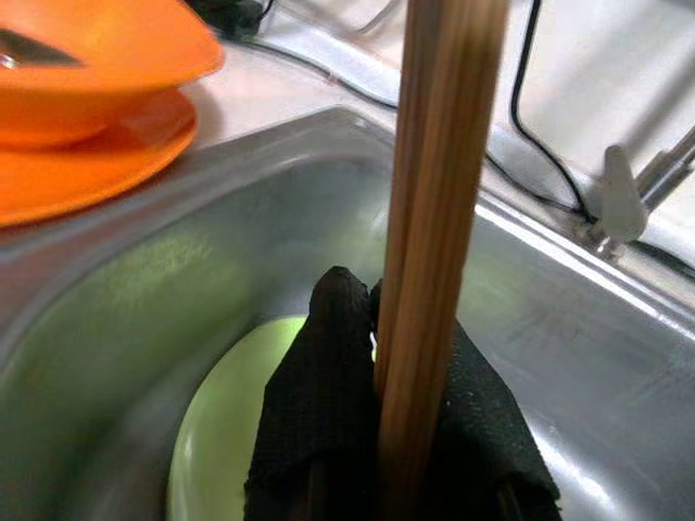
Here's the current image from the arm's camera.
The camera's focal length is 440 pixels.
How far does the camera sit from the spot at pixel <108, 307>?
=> About 18.9cm
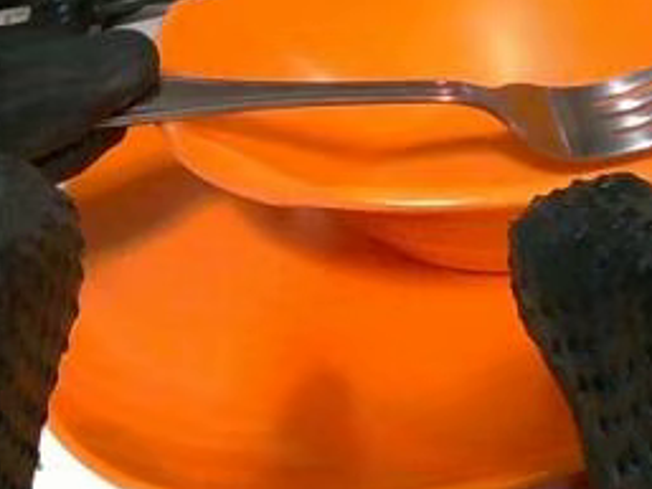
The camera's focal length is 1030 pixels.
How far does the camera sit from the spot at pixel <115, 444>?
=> About 22.7cm
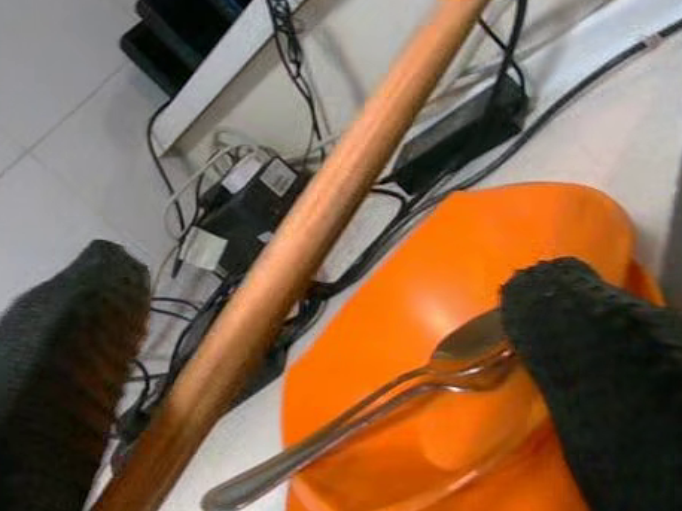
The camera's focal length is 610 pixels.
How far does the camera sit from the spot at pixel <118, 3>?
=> About 87.5cm
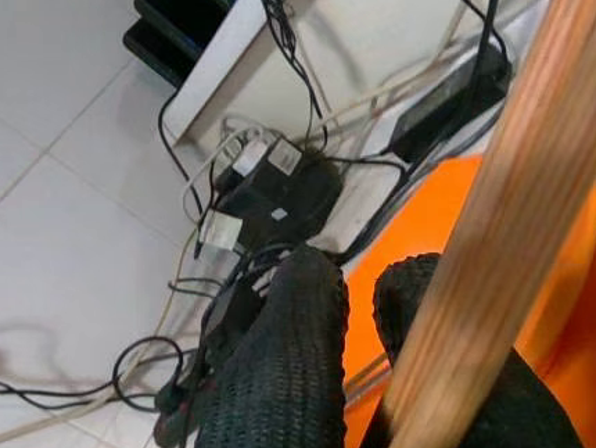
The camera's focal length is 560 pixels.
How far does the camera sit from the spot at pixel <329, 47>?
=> About 61.5cm
